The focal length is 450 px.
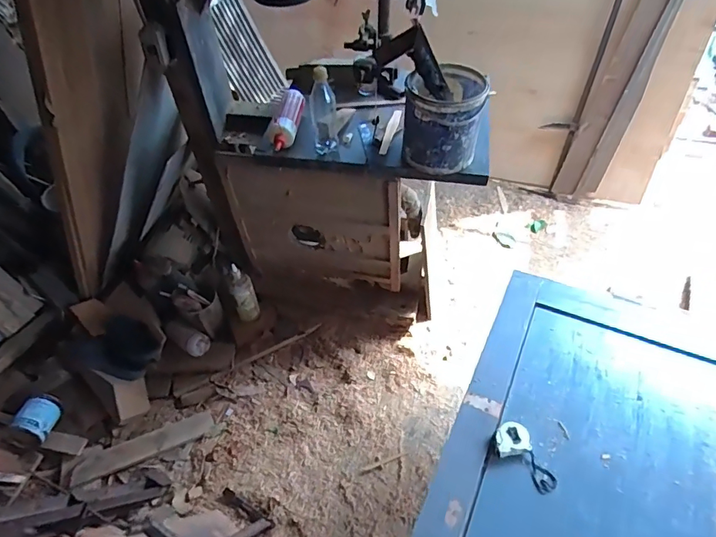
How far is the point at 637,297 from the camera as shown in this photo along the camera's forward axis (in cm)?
138.7

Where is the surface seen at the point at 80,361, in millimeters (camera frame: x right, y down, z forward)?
(-1002, 335, 1611)

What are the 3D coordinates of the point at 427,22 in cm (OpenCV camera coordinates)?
(30.3, -107.9, 200.9)

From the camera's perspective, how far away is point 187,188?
5.615 feet

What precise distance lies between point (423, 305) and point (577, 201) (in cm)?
121.5

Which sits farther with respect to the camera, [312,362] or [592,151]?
[592,151]

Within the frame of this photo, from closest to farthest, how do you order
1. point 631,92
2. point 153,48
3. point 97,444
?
point 153,48
point 97,444
point 631,92

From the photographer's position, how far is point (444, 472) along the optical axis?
96.4 cm

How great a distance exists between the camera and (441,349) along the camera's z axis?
5.882 ft

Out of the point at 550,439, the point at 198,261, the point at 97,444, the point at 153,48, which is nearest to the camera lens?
the point at 550,439

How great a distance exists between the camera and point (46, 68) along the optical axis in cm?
110.7

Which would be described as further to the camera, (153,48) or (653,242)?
(653,242)

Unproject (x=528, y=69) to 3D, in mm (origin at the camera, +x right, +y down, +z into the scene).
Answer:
(810, -947, 2197)

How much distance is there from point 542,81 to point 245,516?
7.332 feet

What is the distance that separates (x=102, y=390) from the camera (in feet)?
5.170

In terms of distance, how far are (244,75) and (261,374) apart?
55.70 inches

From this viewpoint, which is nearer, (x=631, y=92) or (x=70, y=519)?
(x=70, y=519)

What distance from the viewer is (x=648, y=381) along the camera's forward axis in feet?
3.683

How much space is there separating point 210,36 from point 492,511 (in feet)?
4.573

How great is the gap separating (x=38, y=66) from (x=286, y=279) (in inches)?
40.30

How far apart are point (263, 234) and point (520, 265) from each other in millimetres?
1187

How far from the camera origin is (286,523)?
1.349 m

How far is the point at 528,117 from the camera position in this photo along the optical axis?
2.323 metres
